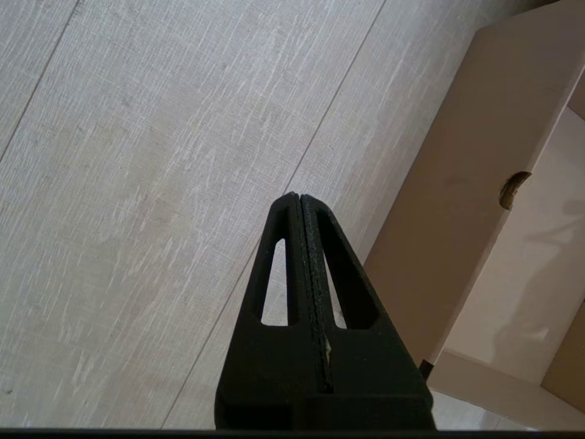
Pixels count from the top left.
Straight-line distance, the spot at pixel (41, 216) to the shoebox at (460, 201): 312 mm.
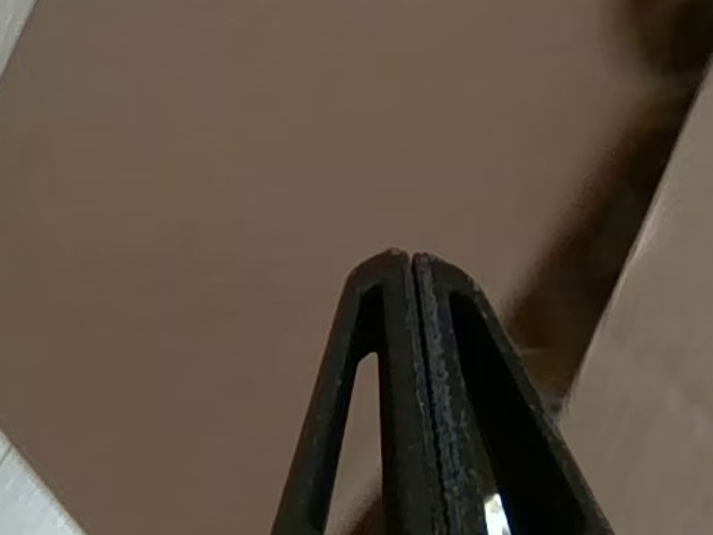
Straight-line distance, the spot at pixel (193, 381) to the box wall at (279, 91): 61 mm.
